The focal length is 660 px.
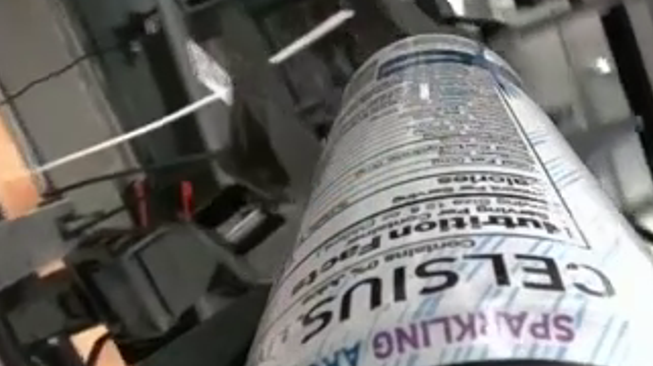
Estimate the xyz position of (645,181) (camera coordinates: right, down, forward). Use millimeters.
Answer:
(1686, -6, 3337)

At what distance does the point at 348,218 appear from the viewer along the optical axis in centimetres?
9.1

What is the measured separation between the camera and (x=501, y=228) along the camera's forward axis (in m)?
0.08

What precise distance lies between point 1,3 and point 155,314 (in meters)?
2.38

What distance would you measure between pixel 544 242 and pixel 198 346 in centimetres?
4.3

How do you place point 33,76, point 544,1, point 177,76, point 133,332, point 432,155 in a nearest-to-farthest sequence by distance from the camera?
point 432,155
point 133,332
point 177,76
point 33,76
point 544,1

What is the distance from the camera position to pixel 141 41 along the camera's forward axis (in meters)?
0.98

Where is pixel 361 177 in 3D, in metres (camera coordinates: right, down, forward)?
(0.006, -0.001, 0.101)

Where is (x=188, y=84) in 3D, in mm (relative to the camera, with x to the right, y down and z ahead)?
(-182, -131, 899)

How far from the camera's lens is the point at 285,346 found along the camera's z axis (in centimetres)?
7.3

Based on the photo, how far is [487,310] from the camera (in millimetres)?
65

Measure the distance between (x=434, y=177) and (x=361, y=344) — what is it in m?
0.03

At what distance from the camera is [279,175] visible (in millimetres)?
297

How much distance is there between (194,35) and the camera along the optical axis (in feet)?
3.20

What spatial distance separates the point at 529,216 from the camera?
81 millimetres

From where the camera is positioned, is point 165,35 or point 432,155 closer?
point 432,155

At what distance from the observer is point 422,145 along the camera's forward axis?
0.10 m

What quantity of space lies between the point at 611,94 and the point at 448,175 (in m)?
3.53

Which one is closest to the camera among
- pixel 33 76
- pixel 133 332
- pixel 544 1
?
pixel 133 332

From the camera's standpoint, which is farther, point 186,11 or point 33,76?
point 33,76

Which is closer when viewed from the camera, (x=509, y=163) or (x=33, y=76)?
(x=509, y=163)

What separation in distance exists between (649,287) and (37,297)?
1.819 feet
